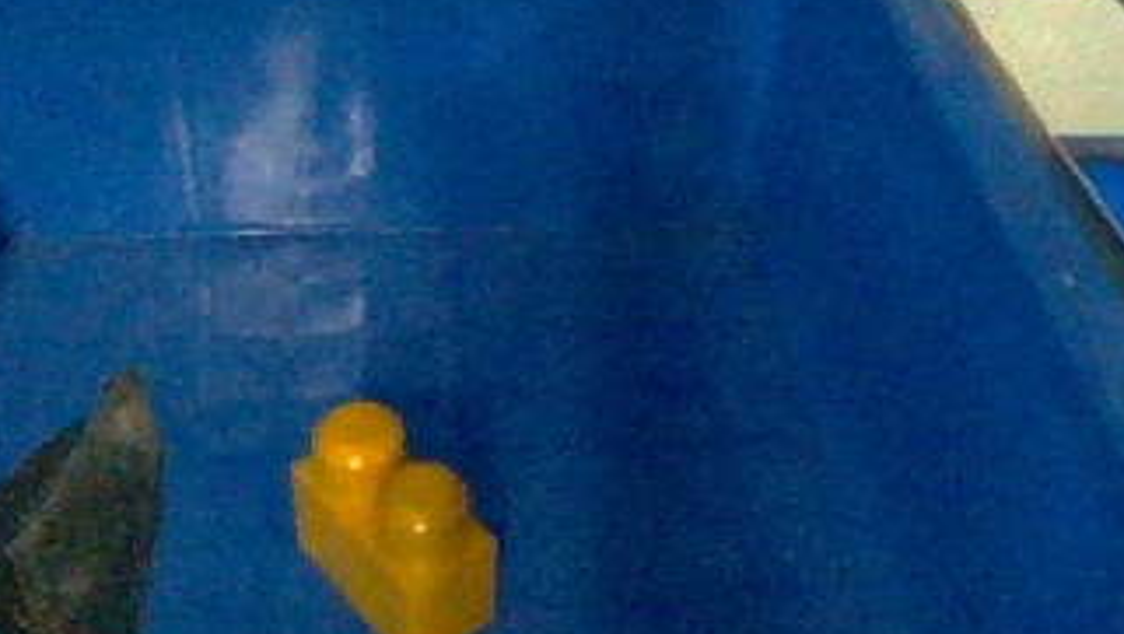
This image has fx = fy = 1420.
Input: If you pull the yellow block at (390, 530) toward the centre of the photo, on which side of it are you, right or left?
Output: right
Input: Using clock directions with 12 straight ahead, is the yellow block at (390, 530) nearer 3 o'clock or 9 o'clock for someone behind the camera facing the same way?
Output: 9 o'clock
